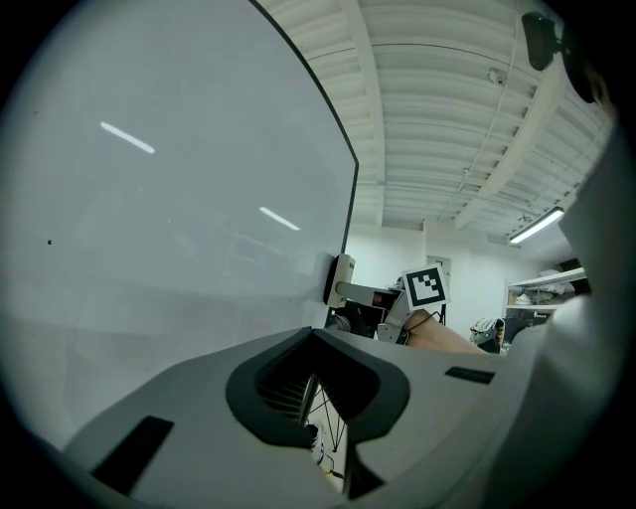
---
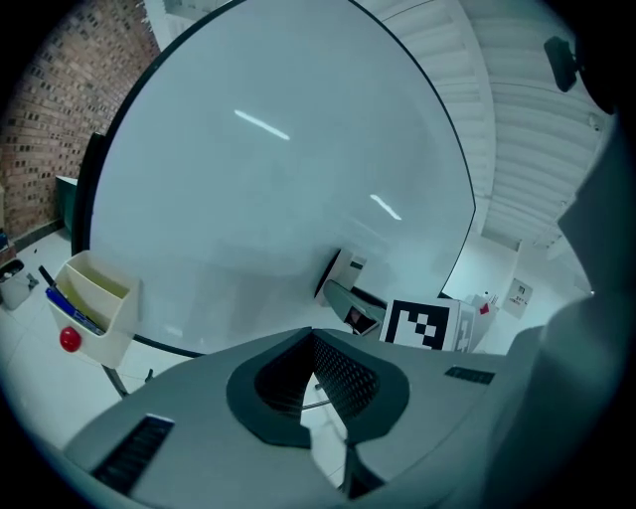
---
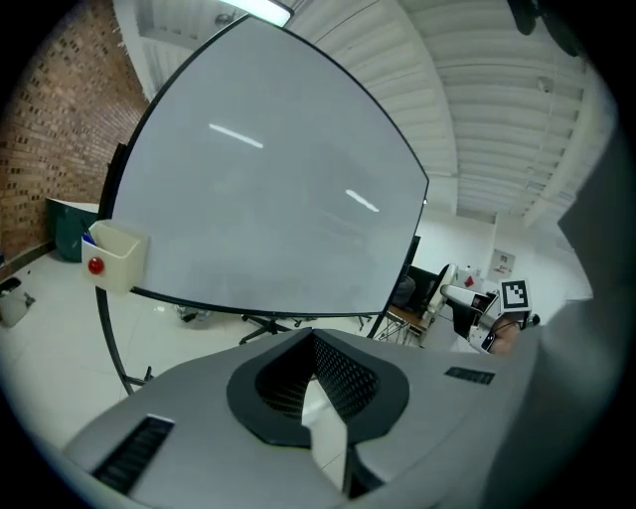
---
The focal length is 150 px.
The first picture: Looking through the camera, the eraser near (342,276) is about 12.2 inches away.
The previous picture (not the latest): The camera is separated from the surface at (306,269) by 10.4 inches.
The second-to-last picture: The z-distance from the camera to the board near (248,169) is 7.0 inches.
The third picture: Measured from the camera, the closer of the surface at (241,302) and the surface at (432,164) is the surface at (241,302).
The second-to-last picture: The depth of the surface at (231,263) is 8.1 inches.
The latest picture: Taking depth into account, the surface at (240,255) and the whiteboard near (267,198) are 6.6 inches apart.
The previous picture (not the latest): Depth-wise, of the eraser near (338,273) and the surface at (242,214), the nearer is the surface at (242,214).
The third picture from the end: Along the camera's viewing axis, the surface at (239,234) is 6.1 inches out.
